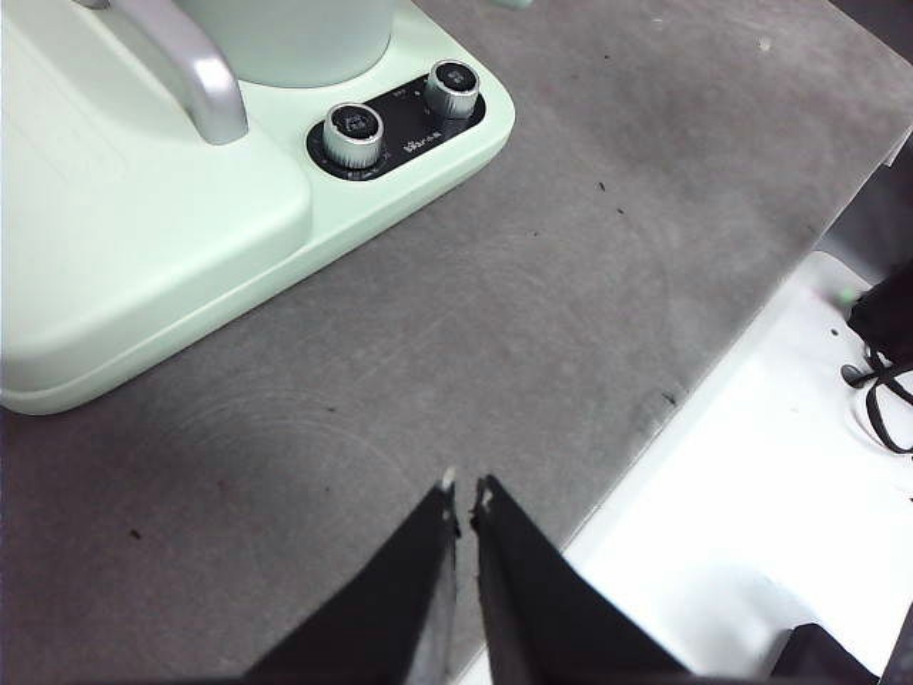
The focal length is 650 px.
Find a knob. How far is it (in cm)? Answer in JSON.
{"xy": [353, 127], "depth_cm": 36.7}
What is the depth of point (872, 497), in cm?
42.8
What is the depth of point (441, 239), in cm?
44.2
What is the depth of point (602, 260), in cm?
47.4
